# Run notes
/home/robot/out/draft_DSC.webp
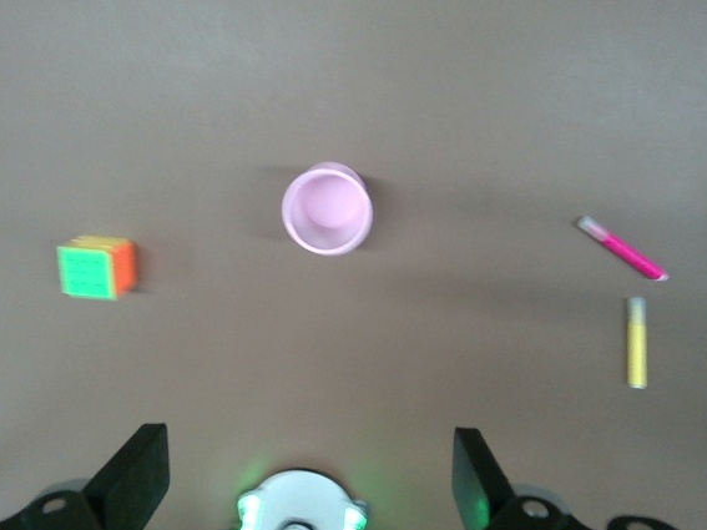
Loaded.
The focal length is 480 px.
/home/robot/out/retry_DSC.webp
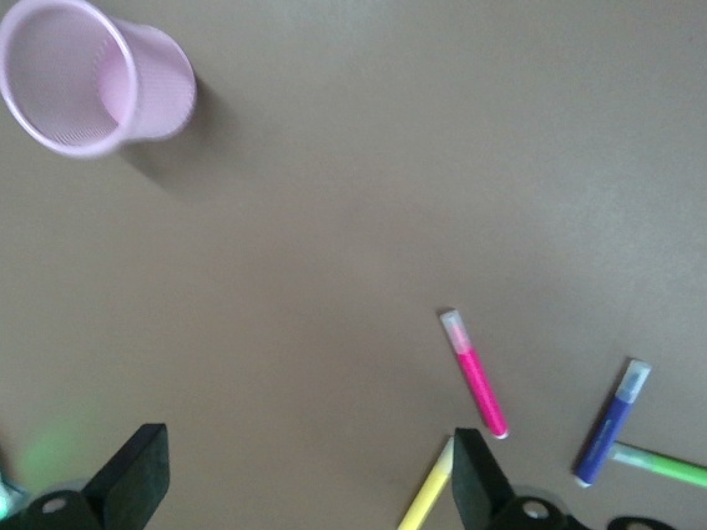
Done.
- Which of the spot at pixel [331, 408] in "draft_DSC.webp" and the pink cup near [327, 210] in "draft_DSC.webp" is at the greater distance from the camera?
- the spot at pixel [331, 408] in "draft_DSC.webp"
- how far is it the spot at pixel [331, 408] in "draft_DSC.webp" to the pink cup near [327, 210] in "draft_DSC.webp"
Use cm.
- 28.9 cm
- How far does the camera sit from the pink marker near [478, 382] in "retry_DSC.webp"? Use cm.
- 42.4 cm
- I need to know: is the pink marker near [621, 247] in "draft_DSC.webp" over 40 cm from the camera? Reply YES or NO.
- YES
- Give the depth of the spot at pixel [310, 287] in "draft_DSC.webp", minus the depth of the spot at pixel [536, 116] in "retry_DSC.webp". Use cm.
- 27.3 cm
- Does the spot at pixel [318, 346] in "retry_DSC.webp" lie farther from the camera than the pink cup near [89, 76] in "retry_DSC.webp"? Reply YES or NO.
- YES
